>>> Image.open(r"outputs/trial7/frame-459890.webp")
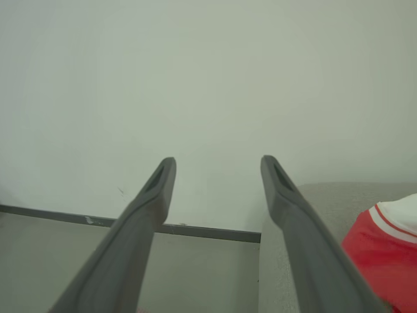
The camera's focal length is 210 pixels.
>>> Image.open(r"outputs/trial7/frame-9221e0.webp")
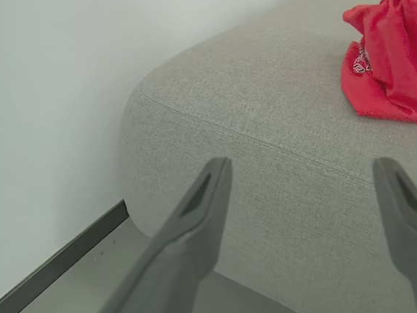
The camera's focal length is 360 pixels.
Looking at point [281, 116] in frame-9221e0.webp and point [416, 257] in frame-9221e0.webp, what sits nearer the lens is point [416, 257] in frame-9221e0.webp.
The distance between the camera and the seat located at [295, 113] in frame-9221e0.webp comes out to 37.0 cm.
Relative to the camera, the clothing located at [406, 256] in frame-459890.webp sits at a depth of 19.3 cm.
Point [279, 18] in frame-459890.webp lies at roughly 37.0 cm from the camera.
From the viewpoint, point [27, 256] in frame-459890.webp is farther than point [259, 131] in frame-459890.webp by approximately 23.9 cm.
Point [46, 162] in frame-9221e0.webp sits 54.8 cm from the camera.
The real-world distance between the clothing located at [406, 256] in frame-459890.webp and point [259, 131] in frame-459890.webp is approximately 33.7 cm.
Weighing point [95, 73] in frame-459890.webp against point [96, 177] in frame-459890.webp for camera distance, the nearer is point [95, 73] in frame-459890.webp.
